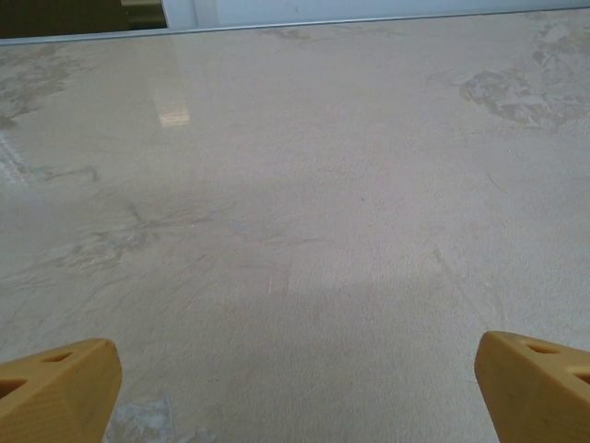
Q1. Depth difference? pixel (555, 116) vs. pixel (365, 306). (Unit: millimeters)
A1. about 99 millimeters

Q2. Depth difference? pixel (36, 269) vs. pixel (196, 371). (Unit: millimeters)
A2. about 32 millimeters

Q3. Depth difference? pixel (273, 414) vs. pixel (29, 406). (Unit: millimeters)
A3. about 80 millimeters

Q4. From this vantage point, how far off is pixel (396, 396)? (Unit: millimeters)
A4. about 149 millimeters

Q5. what is distance between pixel (396, 396) and pixel (365, 306)
(Unit: millimeters)
A5. about 41 millimeters

Q6. How far is pixel (29, 406) away from pixel (196, 371)? (Unit: millimeters)
A6. about 97 millimeters

Q7. how far is pixel (555, 116) from pixel (36, 269) in real life
(Unit: millimeters)
A7. about 365 millimeters

